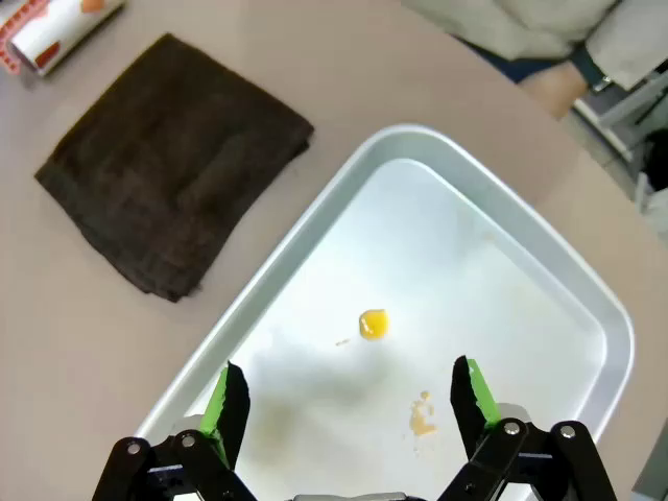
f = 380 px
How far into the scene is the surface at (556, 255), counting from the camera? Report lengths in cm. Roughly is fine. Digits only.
27
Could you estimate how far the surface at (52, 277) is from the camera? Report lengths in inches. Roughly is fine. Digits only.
9
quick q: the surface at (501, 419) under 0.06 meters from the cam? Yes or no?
no
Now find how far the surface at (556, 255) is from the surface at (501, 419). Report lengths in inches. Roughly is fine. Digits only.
9
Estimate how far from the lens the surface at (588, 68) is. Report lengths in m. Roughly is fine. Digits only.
0.33
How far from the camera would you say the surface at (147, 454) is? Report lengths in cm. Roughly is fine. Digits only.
9
